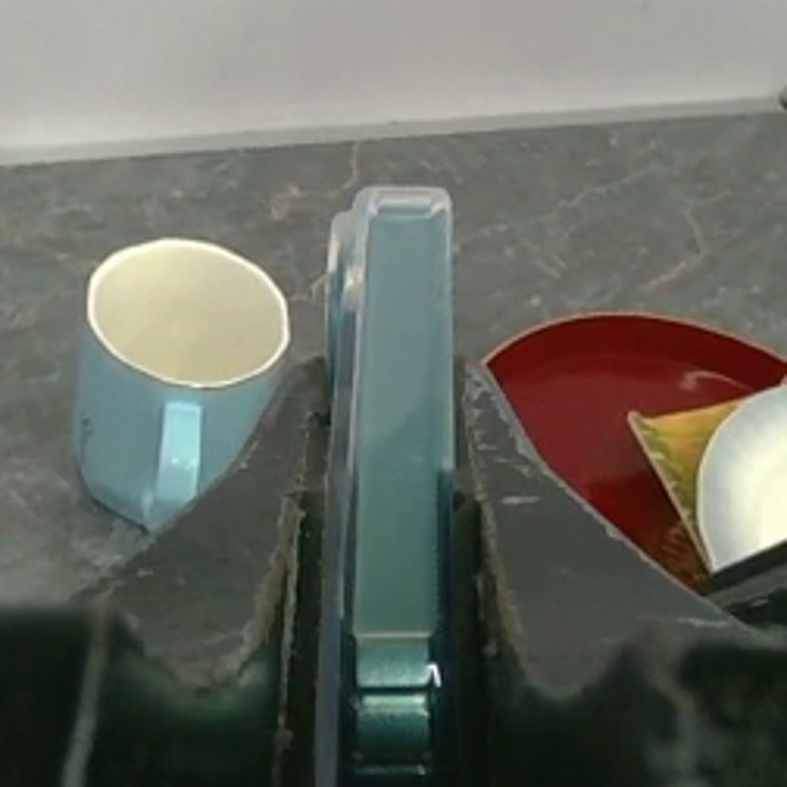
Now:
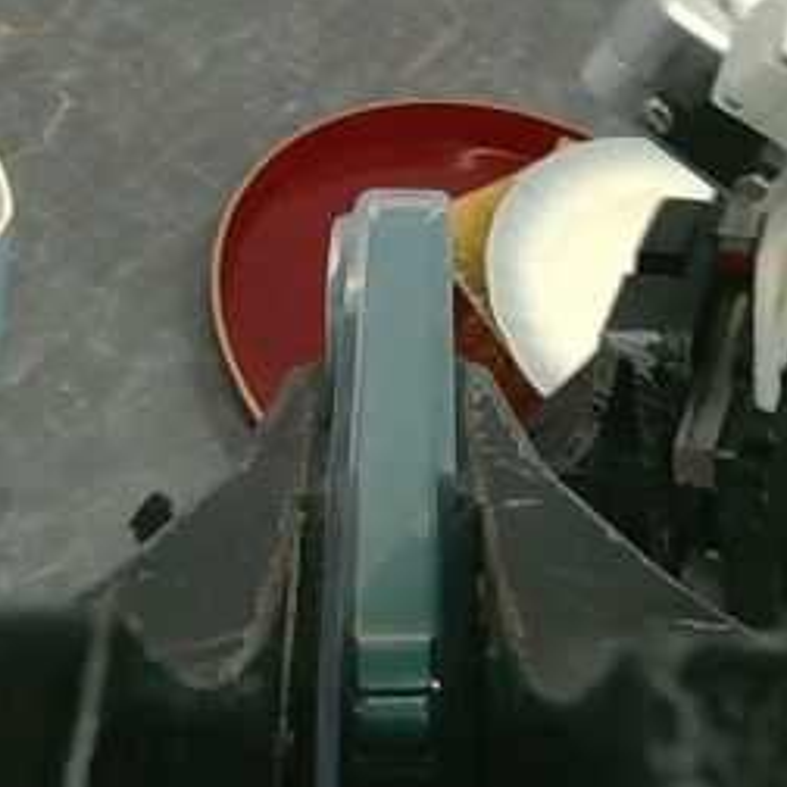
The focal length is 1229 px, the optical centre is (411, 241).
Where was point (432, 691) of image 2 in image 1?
moved
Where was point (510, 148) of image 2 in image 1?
[735, 376]
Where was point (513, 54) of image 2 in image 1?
[751, 289]
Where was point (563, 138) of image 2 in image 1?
out of view
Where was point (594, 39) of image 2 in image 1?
out of view
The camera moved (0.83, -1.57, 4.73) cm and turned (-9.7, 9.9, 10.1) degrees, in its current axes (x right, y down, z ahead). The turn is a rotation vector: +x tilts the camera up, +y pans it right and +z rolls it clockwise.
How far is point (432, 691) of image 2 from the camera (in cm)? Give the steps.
Same point in image 1: it moved, so can't triangulate
Depth ≈ 9.3 cm
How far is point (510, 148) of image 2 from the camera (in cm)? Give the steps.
Same point in image 1: (735, 376)
Lens distortion: small
Corrected for the turn = (735, 376) rotated by (9.7, -9.9, -10.1) degrees = (516, 128)
Parallax in y = 128 - 148 = -20 px
Pixels from centre = 128 - 241 = -113 px
Depth = (focal length · move down - pixels from centre · move ahead) / parallax = (1229 · (-1.57) - (-113) · 4.73) / (-20) = (-1929.53 - (-534.49)) / (-20) = -1395.04 / (-20) = 69.8 cm
